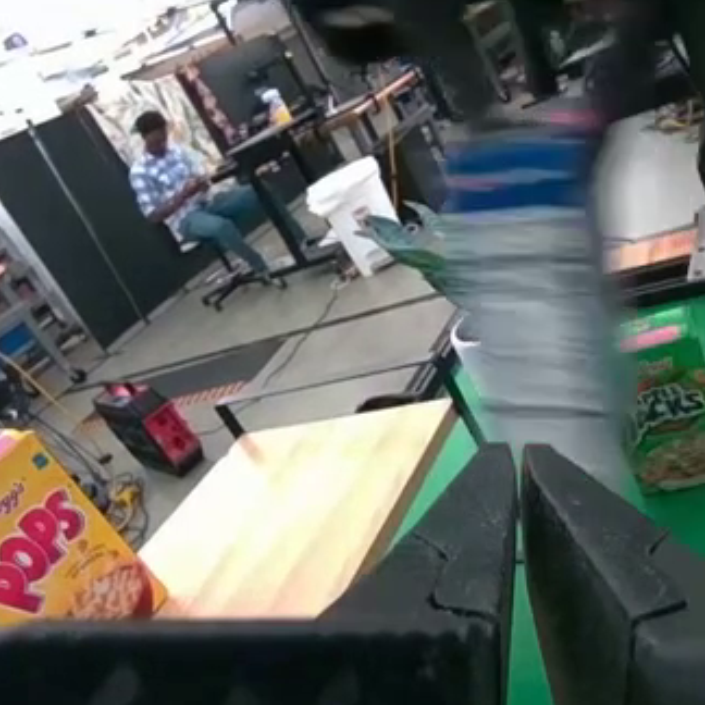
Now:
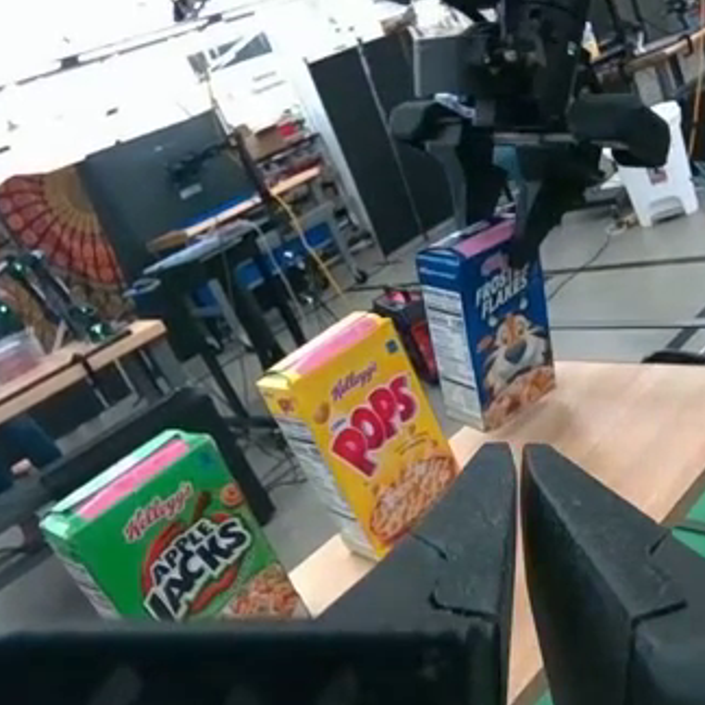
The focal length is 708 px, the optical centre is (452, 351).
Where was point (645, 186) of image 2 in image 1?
[359, 238]
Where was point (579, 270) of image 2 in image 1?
[312, 329]
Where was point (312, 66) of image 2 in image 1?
out of view
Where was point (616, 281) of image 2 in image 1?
[350, 333]
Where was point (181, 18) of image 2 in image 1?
out of view
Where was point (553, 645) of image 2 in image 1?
on the gripper
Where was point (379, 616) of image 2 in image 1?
on the gripper
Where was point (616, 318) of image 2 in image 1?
[356, 369]
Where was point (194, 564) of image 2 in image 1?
out of view
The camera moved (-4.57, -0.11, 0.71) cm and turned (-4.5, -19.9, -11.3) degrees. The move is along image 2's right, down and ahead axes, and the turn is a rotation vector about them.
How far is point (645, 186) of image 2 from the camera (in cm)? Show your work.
Match in image 1: (359, 238)
Lens distortion: small
With the camera's turn undone = (359, 238) rotated by (4.5, 19.9, 11.3) degrees = (638, 185)
Shift in x = 638 − 645 = -7 px, too small to triangulate
Depth by eye ≈ 425.6 cm
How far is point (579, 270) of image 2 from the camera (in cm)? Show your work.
Match in image 1: (312, 329)
Lens distortion: small
With the camera's turn undone = (312, 329) rotated by (4.5, 19.9, 11.3) degrees = (572, 271)
Shift in x = 572 − 579 = -7 px, too small to triangulate
Depth by eye ≈ 405.6 cm
